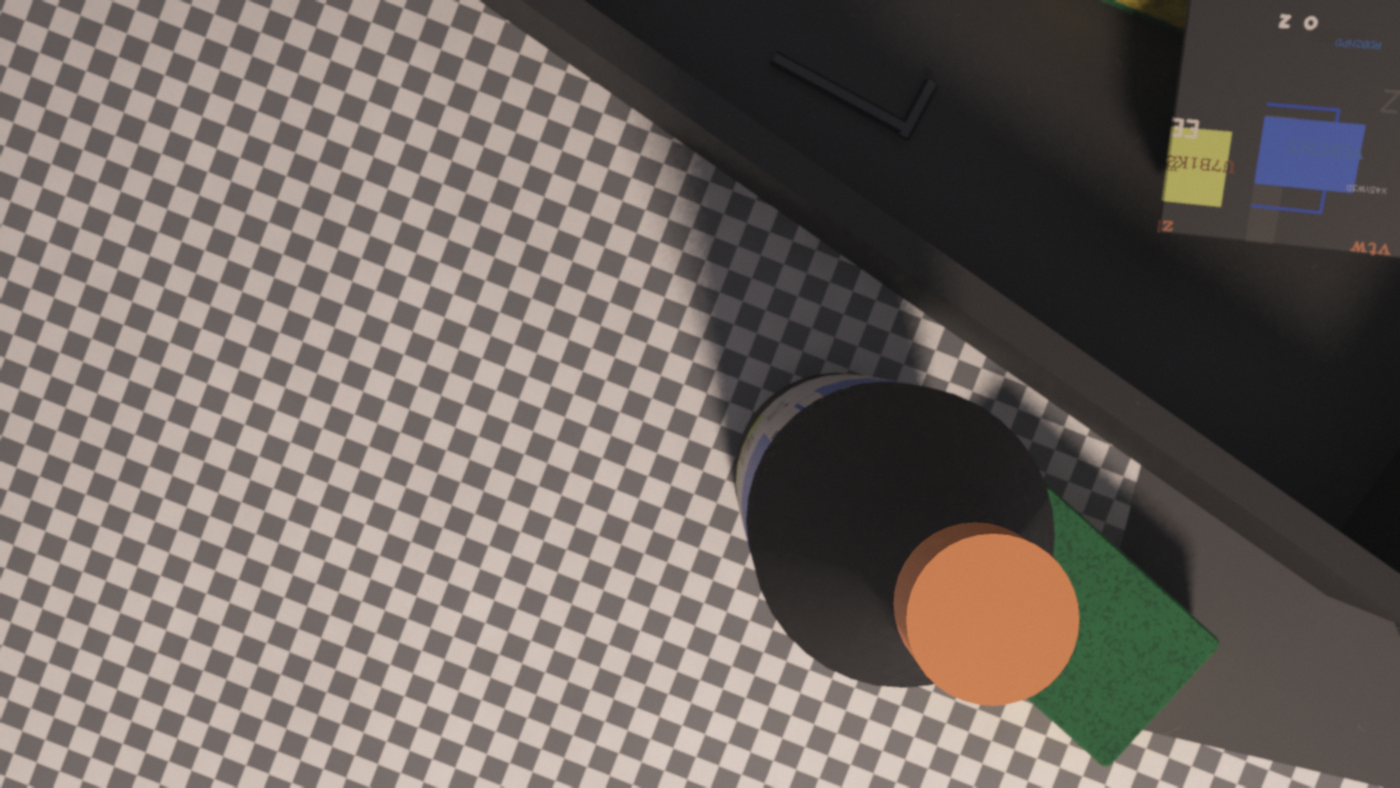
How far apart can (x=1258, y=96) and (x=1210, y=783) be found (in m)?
0.255

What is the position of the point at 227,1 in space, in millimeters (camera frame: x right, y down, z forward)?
(-175, -145, 557)

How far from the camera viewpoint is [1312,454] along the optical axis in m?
0.559

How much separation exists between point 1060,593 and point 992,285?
308 millimetres

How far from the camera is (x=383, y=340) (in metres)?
0.561

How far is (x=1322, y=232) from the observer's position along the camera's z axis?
496 millimetres

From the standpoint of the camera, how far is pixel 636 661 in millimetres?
565

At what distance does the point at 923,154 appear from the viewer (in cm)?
55.5

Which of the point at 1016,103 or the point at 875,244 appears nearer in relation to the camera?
the point at 875,244

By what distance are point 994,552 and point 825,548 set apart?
0.083 m

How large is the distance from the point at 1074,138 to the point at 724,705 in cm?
24.7

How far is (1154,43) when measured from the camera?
0.554 meters

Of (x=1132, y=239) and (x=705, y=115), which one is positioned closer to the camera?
(x=705, y=115)

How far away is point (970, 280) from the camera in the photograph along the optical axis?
0.485 metres

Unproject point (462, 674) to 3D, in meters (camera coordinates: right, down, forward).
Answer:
(-0.089, 0.105, 0.565)

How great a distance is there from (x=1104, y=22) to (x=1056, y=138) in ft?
0.150

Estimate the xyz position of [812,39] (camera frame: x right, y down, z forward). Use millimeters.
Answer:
(41, -130, 554)

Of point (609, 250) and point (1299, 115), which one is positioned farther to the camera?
point (609, 250)

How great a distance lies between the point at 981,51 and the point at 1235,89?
99mm

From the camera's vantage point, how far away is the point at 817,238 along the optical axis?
1.837ft

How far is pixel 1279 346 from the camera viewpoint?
0.558m
